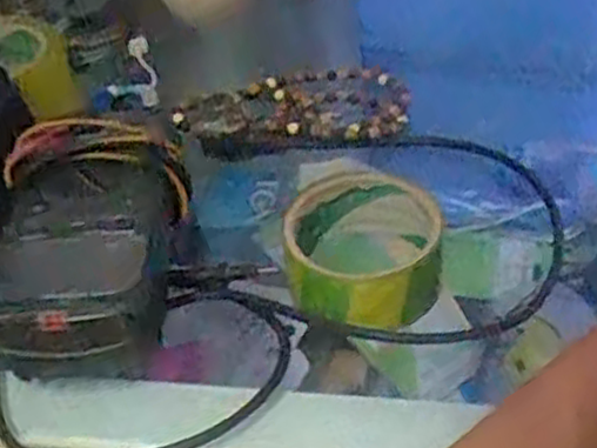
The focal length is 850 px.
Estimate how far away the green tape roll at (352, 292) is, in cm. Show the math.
Opposite edges: (282, 248), (441, 248)
Real size ≈ 8.7 cm
Size in the image = 441 - 282 = 159 px
Depth = focal length * real size / size in the image = 850 * 8.7 / 159 = 46.5 cm
